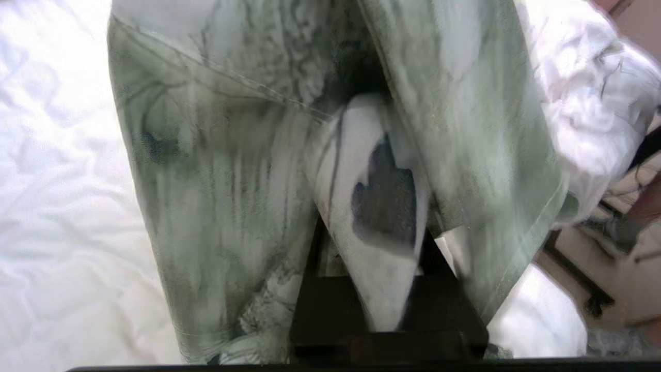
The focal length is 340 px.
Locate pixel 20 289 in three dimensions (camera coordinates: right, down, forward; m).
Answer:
(-0.316, 0.099, 0.338)

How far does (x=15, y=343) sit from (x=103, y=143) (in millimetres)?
261

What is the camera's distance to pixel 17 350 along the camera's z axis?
0.309 metres

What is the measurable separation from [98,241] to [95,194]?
0.068 m

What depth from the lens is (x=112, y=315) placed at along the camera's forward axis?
0.350 meters

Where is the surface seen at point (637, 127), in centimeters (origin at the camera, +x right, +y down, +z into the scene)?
(91.1, -19.1, 96.5)

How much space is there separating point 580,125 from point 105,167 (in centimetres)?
107.5

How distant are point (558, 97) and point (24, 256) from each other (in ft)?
3.769

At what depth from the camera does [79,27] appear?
592 mm

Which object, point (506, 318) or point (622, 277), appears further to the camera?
point (622, 277)

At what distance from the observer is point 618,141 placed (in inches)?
35.14

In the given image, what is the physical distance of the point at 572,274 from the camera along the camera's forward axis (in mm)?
1262

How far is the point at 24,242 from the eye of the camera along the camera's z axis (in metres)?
0.362

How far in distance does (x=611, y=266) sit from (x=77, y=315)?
5.927ft

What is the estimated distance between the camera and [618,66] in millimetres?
1149

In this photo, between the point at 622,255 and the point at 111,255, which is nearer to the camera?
the point at 111,255

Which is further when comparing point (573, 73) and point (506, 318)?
point (573, 73)

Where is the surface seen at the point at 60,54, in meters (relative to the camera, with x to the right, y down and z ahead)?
(-0.443, -0.227, 0.541)

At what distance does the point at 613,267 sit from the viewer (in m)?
1.388

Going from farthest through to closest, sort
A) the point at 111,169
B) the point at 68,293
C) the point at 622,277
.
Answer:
the point at 622,277 → the point at 111,169 → the point at 68,293

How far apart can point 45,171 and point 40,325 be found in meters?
0.196

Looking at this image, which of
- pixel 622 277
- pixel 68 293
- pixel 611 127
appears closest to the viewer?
pixel 68 293

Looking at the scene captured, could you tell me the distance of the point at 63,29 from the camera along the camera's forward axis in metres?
0.577
